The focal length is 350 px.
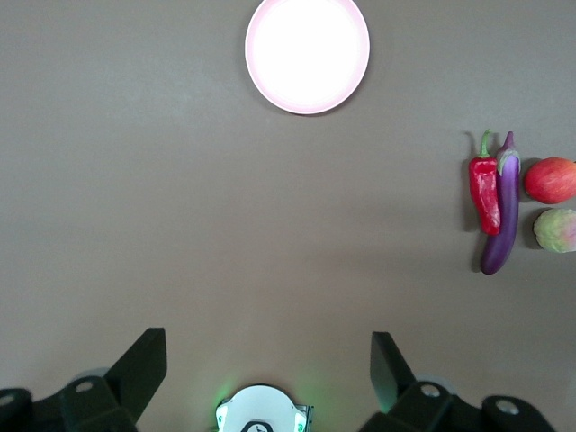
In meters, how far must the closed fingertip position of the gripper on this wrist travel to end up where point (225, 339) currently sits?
0.577

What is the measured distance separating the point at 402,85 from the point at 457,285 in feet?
1.258

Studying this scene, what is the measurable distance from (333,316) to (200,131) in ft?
1.399

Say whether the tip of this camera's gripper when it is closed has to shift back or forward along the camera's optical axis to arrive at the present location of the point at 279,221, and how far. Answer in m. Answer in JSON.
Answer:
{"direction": "forward", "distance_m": 0.479}

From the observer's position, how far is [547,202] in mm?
577

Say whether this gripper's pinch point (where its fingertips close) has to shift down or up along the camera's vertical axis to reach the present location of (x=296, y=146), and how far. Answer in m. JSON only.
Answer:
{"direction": "up", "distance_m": 0.191}

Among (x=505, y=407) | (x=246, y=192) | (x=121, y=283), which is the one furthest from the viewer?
(x=121, y=283)

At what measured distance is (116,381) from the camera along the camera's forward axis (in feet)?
0.375

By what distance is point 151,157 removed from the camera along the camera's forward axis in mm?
623

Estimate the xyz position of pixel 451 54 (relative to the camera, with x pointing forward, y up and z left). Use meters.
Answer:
(0.574, 0.275, -0.266)

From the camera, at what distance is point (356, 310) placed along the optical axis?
67.9 centimetres

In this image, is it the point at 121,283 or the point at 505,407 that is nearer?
the point at 505,407

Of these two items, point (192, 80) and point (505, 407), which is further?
point (192, 80)

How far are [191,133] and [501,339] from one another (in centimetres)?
71.4

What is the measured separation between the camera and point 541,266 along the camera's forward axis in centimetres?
65.2

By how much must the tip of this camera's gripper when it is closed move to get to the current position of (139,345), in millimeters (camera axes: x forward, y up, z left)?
(-32, 14, 48)

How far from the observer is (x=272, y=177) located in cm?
62.6

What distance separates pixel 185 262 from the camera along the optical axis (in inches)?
26.20

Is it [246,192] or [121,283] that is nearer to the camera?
[246,192]

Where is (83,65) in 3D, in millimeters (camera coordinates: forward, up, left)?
(591, 264, 355)

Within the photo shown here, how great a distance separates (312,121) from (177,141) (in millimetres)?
240

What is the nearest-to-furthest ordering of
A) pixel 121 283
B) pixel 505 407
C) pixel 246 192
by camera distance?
pixel 505 407
pixel 246 192
pixel 121 283

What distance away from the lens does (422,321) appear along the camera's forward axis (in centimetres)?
68.1

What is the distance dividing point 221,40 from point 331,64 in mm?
187

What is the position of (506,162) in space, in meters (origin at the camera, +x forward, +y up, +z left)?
(0.574, 0.095, -0.357)

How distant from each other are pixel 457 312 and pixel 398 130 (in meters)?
0.372

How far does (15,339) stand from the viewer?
71.1 centimetres
